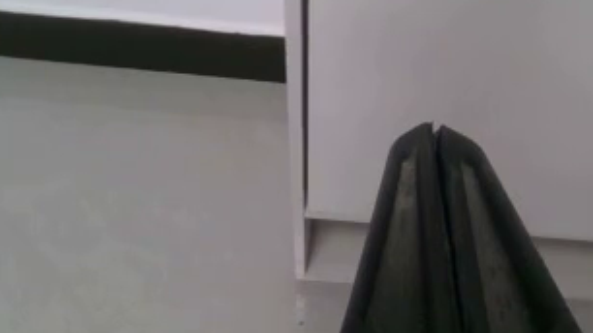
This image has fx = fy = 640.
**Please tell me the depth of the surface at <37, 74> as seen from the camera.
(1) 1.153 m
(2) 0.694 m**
(2)

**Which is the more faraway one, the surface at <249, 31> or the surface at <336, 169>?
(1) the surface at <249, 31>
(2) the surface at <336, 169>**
(1)

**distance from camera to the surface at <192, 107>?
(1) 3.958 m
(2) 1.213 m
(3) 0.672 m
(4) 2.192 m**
(3)

